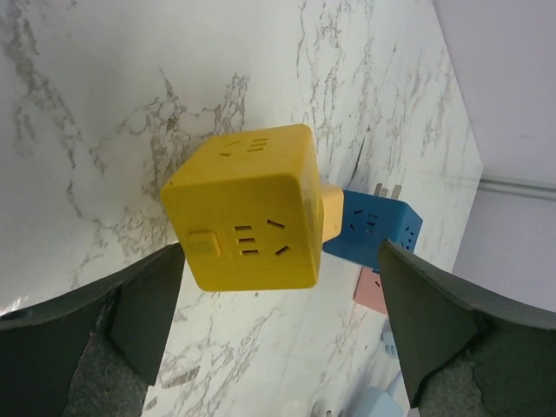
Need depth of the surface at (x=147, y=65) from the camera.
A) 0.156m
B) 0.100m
A)

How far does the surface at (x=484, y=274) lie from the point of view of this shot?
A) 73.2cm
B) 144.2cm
A)

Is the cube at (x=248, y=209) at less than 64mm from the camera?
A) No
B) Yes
A)

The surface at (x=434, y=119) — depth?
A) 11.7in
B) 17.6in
B)

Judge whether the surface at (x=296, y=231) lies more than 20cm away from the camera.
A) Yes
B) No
B)

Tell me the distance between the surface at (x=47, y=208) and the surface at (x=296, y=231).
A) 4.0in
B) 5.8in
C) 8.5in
A)

